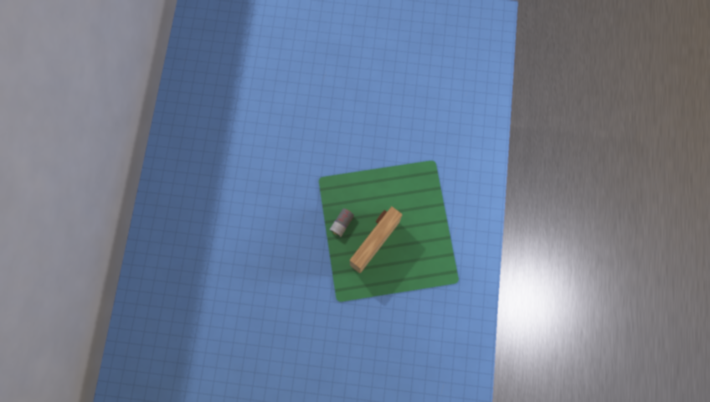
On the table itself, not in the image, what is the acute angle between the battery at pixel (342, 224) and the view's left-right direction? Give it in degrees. 58
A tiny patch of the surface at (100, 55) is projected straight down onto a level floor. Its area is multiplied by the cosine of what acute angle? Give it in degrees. 90
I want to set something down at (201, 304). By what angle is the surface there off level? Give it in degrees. 0
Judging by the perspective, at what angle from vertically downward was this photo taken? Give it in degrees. 13
